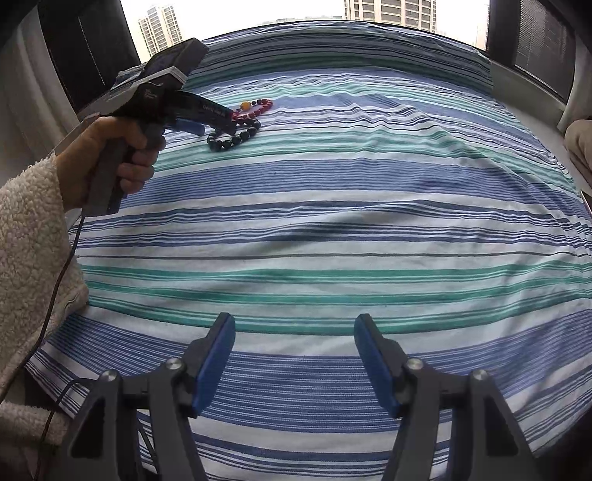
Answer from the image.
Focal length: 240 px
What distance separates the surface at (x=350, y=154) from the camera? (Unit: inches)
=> 10.0
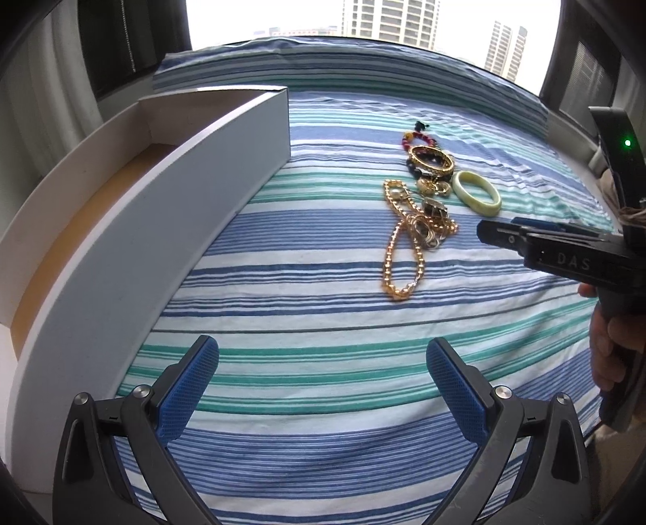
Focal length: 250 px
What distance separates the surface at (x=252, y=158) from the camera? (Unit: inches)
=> 9.0
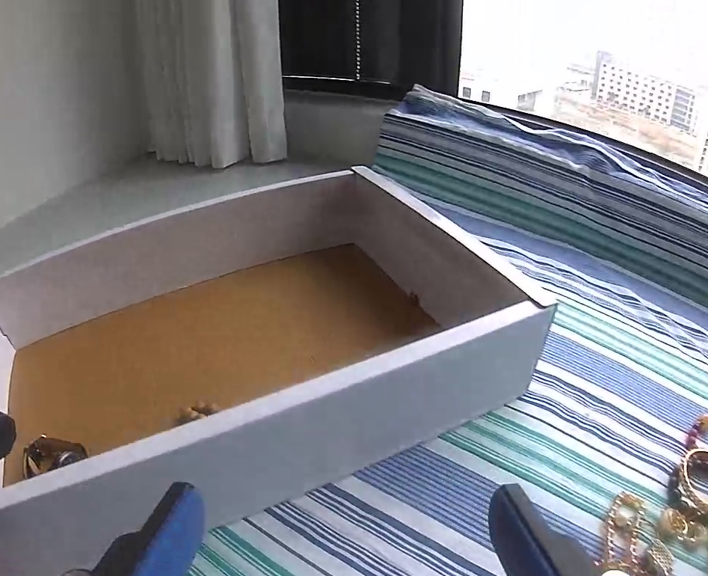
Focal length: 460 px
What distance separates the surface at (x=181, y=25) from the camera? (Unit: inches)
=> 29.0
